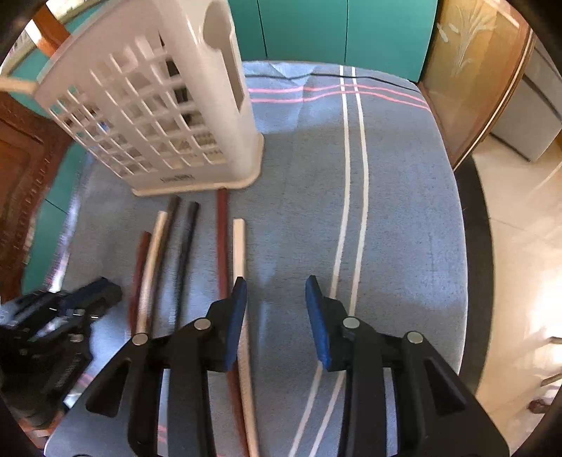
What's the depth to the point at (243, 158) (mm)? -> About 144 mm from the camera.
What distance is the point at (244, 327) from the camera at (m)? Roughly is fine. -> Roughly 0.12 m from the viewpoint.
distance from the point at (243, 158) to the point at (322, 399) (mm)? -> Looks like 168 mm.
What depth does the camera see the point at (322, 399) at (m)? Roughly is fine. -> It's roughly 0.10 m from the lens.
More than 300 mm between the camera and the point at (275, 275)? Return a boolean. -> false
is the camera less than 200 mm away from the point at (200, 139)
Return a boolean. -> true
